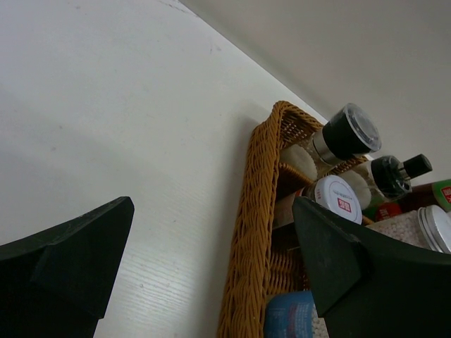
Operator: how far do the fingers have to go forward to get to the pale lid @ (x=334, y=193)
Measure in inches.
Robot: Around 3.0 inches.
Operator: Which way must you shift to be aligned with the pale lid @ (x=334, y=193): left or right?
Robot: Right.
